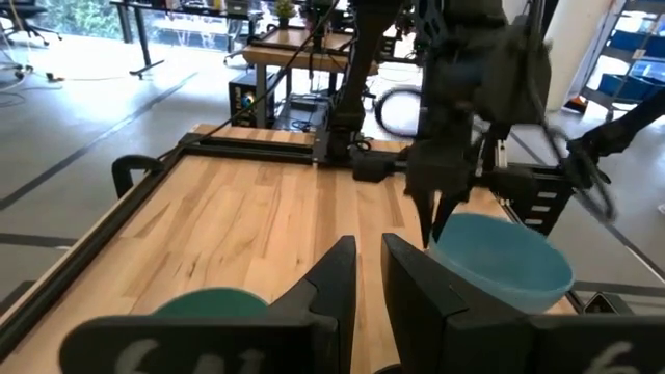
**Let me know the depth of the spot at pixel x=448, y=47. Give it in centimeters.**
30.6 cm

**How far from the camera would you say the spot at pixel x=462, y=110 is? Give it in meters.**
0.312 m

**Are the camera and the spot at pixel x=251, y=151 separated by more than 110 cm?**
no

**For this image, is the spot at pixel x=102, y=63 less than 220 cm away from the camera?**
no

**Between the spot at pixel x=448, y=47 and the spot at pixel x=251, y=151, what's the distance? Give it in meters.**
0.586 m

